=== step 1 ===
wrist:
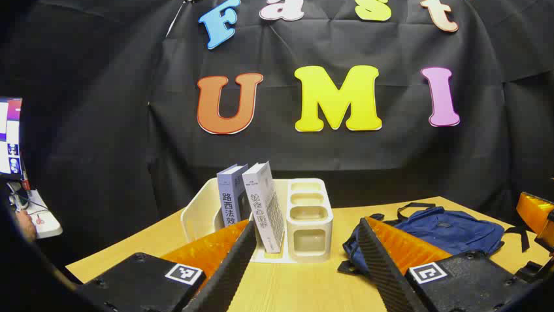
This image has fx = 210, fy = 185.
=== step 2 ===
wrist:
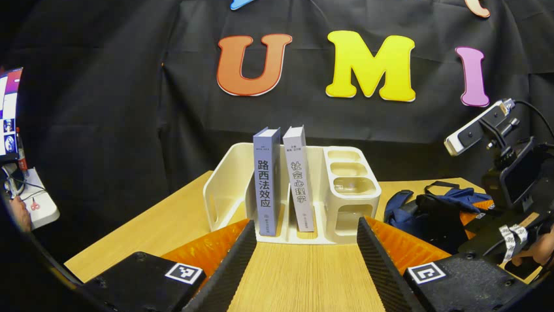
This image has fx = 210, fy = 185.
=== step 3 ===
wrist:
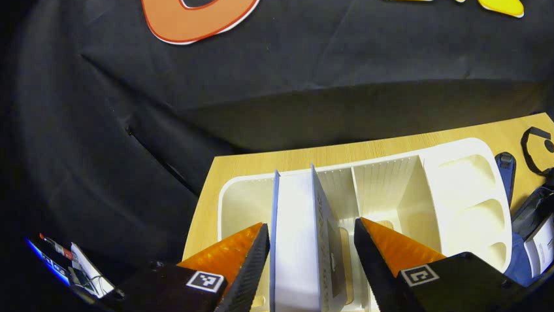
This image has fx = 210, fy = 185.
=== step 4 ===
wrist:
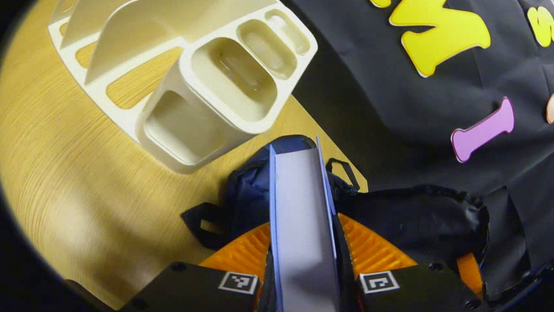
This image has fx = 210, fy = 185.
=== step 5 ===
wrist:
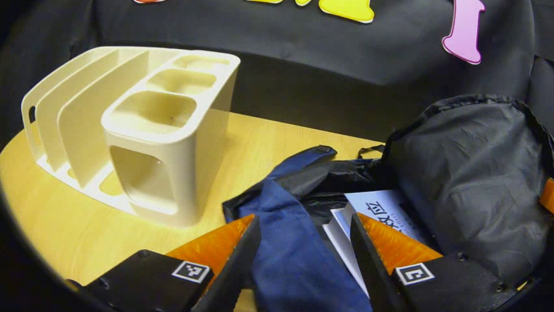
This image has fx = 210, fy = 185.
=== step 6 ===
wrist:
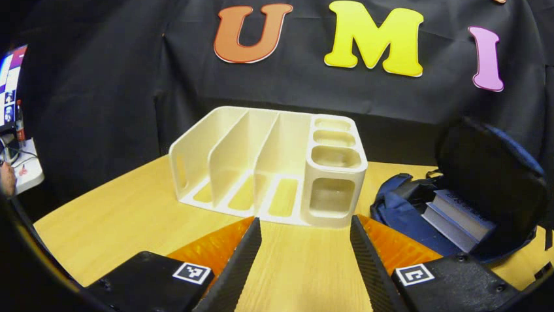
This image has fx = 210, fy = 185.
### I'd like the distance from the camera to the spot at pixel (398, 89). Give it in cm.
56.0

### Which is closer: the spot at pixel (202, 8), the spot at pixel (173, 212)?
spot at pixel (173, 212)

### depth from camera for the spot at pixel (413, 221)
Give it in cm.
30.7

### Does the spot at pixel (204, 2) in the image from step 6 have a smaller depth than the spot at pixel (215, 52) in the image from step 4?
Nope.

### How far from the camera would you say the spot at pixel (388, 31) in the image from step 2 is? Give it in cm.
57.1

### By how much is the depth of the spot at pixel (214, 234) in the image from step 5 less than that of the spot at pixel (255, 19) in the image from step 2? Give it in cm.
55.6

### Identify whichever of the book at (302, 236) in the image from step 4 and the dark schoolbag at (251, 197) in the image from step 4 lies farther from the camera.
dark schoolbag

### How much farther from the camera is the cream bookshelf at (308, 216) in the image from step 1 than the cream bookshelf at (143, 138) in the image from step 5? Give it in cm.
32.9

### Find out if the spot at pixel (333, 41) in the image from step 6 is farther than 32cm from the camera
Yep.

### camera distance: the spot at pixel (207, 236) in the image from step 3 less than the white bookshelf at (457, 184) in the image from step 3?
Nope.

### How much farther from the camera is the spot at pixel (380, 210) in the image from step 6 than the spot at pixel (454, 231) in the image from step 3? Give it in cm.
20.3

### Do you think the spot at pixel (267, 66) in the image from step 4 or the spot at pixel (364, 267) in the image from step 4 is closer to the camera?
spot at pixel (364, 267) in the image from step 4

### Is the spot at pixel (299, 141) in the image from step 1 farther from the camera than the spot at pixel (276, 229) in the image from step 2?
Yep.

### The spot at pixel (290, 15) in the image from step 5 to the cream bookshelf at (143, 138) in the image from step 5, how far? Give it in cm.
46.7

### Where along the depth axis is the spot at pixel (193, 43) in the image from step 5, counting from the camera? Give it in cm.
43.6

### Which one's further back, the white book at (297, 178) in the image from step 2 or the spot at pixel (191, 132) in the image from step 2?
spot at pixel (191, 132) in the image from step 2

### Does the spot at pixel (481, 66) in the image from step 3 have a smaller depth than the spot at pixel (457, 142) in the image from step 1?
Yep.

